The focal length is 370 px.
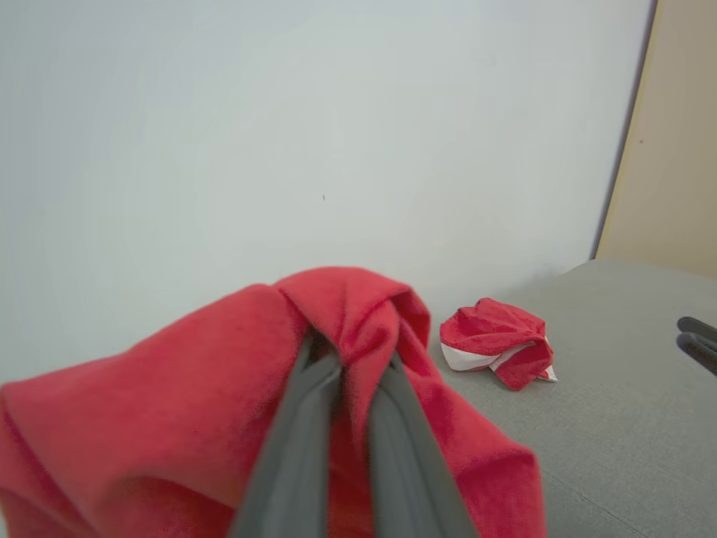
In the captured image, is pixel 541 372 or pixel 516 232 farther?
pixel 516 232

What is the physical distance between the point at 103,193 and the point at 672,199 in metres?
1.545

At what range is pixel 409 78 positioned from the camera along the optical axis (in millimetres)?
665

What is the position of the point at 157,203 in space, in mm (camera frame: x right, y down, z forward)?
(-249, -82, 439)

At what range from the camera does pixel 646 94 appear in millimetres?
1195

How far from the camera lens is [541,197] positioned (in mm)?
1140

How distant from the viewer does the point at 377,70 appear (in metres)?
0.614

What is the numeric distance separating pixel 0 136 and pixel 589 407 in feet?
2.516

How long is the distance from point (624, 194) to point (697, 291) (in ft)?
1.858

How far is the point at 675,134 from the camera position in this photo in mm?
1165

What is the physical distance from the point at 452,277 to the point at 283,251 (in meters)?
0.508

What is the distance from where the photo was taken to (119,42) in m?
0.375

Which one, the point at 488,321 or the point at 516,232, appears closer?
the point at 488,321

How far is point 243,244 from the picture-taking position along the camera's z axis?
53.0 cm

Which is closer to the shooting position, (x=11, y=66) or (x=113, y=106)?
(x=11, y=66)

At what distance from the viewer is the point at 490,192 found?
944mm

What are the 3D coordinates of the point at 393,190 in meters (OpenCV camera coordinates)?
(0.068, -0.152, 0.714)

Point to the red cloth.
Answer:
[173,418]
